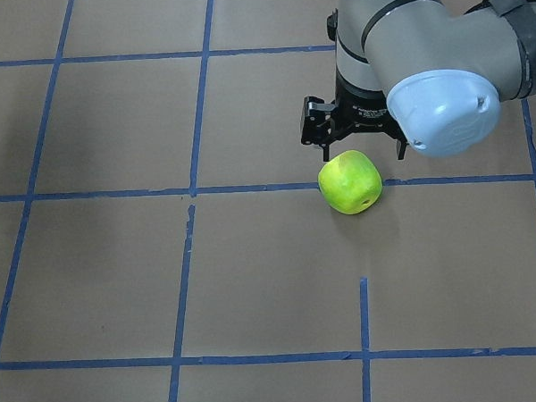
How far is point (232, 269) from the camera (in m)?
0.841
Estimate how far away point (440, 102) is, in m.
0.446
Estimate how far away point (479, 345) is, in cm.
78.7
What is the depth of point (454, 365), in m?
0.775
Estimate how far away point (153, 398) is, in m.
0.778
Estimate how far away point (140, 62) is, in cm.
99.5
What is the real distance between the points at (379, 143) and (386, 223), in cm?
12.4
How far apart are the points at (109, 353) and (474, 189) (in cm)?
53.2
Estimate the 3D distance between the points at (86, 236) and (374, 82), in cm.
51.1
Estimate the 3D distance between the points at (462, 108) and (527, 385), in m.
0.456
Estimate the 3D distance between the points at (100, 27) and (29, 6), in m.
0.135
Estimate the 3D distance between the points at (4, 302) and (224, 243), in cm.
30.2
